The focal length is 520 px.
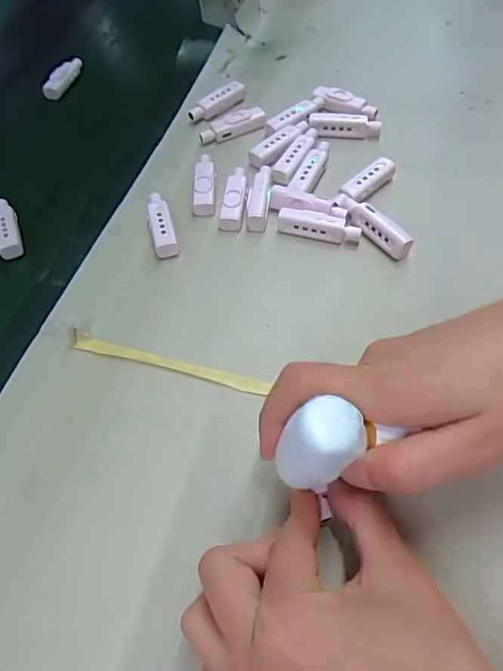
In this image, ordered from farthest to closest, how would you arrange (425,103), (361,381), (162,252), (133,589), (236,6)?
(236,6)
(425,103)
(162,252)
(133,589)
(361,381)

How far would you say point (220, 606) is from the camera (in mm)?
197

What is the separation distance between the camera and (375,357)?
0.221 metres

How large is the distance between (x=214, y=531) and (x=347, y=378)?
10.5cm

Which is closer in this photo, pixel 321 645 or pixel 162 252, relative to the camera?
pixel 321 645

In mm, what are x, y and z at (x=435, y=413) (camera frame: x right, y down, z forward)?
(73, 31, 204)

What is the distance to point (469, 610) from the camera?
23.9cm

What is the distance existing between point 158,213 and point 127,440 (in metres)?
0.168

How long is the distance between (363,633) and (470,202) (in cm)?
32.8

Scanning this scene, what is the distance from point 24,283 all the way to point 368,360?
248mm

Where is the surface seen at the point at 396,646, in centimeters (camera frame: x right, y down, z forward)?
(4.8, 10.2, 16.9)

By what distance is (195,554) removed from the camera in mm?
248

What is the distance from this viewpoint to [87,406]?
0.286m

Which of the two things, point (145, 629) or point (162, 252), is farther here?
point (162, 252)

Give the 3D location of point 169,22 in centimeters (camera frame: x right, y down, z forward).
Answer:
(-18.7, -71.6, 117.8)

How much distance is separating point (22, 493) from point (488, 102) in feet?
1.468

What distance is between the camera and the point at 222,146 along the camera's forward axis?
423 millimetres

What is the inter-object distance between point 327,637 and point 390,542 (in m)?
0.057

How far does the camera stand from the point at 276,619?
0.172 meters

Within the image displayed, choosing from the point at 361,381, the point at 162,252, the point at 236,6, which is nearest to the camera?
the point at 361,381

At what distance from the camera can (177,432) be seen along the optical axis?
27.9cm

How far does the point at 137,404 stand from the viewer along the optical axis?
289mm

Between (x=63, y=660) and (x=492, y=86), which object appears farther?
(x=492, y=86)
